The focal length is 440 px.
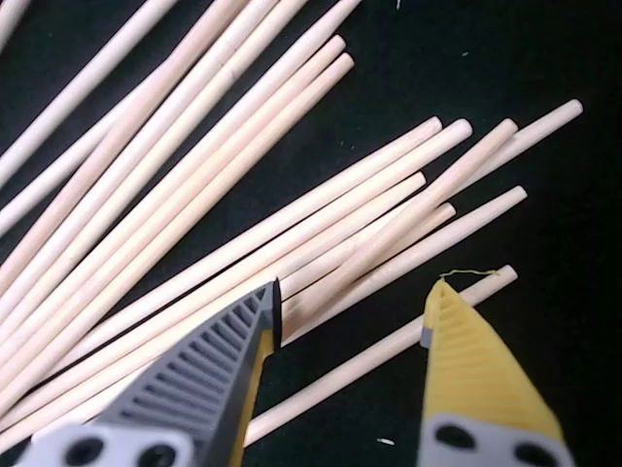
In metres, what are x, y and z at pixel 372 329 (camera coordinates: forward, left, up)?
(0.133, -0.022, -0.031)

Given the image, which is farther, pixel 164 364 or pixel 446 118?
pixel 446 118

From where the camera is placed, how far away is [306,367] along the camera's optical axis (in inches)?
5.34

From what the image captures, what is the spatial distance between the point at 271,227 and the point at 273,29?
0.058m

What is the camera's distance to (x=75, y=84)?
0.450 ft

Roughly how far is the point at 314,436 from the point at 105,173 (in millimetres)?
104

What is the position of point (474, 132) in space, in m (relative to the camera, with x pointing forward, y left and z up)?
(0.127, -0.050, 0.027)

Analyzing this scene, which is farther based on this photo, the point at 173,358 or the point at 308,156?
the point at 308,156

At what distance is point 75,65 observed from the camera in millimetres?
137

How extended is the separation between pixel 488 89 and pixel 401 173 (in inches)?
1.32

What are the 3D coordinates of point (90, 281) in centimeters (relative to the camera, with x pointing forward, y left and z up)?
(14.2, 6.7, -1.7)

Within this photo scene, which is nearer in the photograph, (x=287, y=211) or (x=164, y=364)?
(x=164, y=364)

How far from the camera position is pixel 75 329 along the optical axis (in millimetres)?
142

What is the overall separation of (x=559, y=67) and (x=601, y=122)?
19 mm

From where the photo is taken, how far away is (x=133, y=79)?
13.7 cm

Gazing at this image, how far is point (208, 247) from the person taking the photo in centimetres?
13.8

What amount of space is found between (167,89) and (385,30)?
67 millimetres

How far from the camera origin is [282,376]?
137 millimetres

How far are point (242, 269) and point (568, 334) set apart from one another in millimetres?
97

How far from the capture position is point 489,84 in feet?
0.413

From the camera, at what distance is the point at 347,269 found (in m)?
0.131
